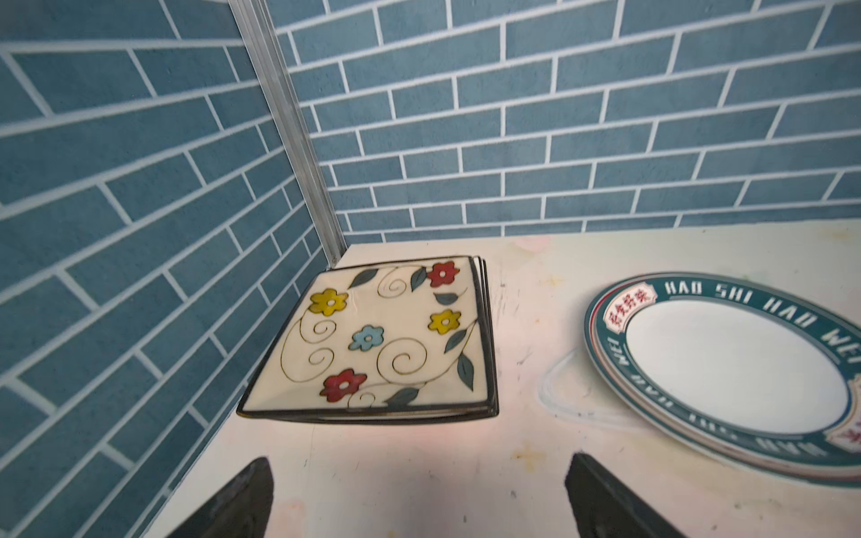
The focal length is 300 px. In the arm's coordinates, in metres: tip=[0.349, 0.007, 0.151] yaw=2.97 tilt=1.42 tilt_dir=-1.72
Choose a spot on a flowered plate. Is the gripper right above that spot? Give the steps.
Flowered plate: pixel (381, 352)
Spot straight below the gripper: below the picture
Gap right in the picture: about -0.049 m
Gap up in the picture: about 0.161 m
Picture right, in the arm's axes = (cos(yaw), sin(yaw)) = (cos(2.97), sin(2.97)) = (-0.985, 0.171)
Picture up, in the arm's axes = (-sin(yaw), cos(yaw)) = (-0.171, -0.985)
Move = gap right * picture right + gap up * picture up = -0.049 * (-0.985, 0.171) + 0.161 * (-0.171, -0.985) = (0.021, -0.167) m
New position = tip + move = (0.349, 0.007) + (0.021, -0.167) = (0.370, -0.160) m
Length of the move = sqrt(0.021^2 + (-0.167)^2) = 0.168 m
Lined up (within 0.02 m)? 0.168 >= 0.02, so no
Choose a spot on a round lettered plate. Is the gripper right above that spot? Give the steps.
Round lettered plate: pixel (731, 361)
Spot straight below the gripper: below the picture
Gap right in the picture: about 0.258 m
Gap up in the picture: about 0.132 m
Picture right, in the arm's axes = (cos(yaw), sin(yaw)) = (cos(2.97), sin(2.97)) = (-0.985, 0.171)
Picture up, in the arm's axes = (-sin(yaw), cos(yaw)) = (-0.171, -0.985)
Move = gap right * picture right + gap up * picture up = 0.258 * (-0.985, 0.171) + 0.132 * (-0.171, -0.985) = (-0.277, -0.086) m
New position = tip + move = (0.349, 0.007) + (-0.277, -0.086) = (0.072, -0.079) m
Length of the move = sqrt((-0.277)^2 + (-0.086)^2) = 0.290 m
Lined up (within 0.02 m)? 0.290 >= 0.02, so no
